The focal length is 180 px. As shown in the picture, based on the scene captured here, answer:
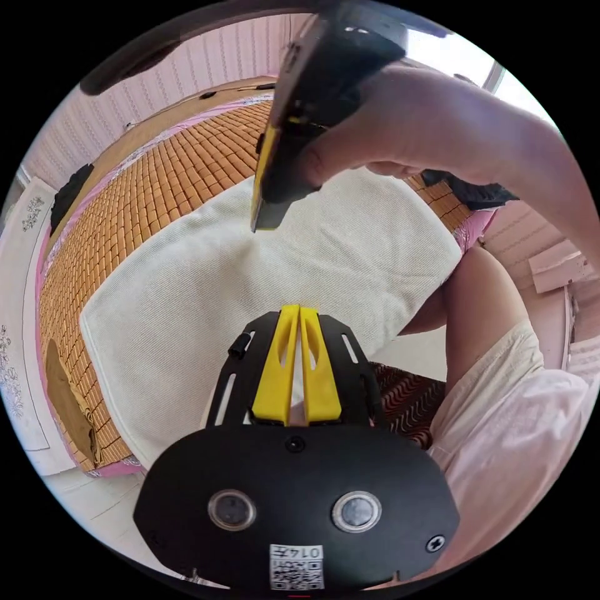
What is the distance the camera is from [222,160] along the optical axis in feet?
1.136

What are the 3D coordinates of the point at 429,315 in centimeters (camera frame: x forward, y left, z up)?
(46.4, -39.2, -3.1)

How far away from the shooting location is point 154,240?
0.598 feet

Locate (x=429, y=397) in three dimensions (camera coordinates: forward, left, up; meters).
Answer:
(0.317, -0.296, -0.217)

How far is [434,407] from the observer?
0.916ft

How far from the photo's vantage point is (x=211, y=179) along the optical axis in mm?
331

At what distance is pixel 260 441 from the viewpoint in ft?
0.149

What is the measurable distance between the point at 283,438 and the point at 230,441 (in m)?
0.017

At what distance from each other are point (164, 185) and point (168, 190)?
38mm

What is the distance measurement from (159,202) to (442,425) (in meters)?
0.805

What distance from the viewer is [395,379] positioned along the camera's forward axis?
1.612ft

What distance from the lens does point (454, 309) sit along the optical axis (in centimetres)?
33.8

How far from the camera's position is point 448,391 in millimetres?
264

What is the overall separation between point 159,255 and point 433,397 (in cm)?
58.0

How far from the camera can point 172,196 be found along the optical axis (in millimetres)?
319

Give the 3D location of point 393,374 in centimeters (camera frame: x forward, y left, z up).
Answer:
(53.3, -31.0, -23.7)

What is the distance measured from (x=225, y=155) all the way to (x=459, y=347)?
744 millimetres

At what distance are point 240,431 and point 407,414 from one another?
1.436ft
